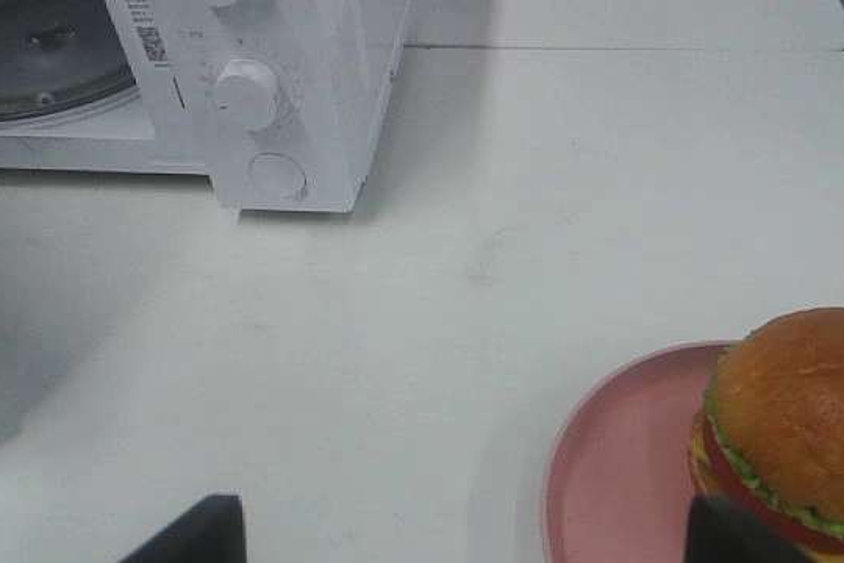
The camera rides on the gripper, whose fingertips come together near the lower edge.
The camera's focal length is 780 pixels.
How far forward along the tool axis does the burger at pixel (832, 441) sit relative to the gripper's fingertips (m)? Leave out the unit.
0.169
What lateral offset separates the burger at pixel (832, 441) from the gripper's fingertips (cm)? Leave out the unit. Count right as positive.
+14.6
